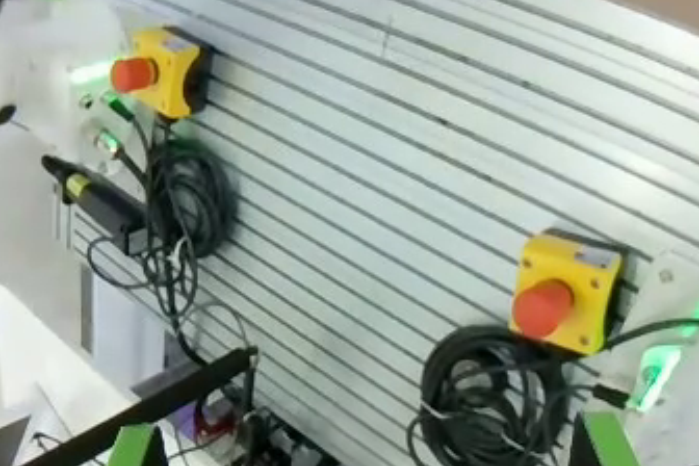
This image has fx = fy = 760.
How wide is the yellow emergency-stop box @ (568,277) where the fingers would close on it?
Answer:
About 7.4 centimetres, judging by the image.
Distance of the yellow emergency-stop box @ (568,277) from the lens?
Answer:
Approximately 56.4 centimetres.
